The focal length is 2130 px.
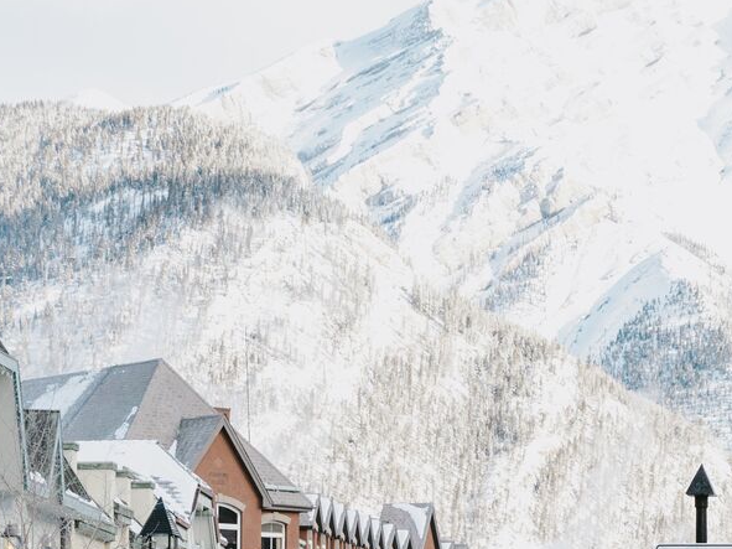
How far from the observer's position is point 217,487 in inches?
2878

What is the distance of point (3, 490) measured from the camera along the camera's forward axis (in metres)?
44.6

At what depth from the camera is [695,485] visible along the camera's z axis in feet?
48.2

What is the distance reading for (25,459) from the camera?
4585cm

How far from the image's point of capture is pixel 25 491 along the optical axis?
149 ft
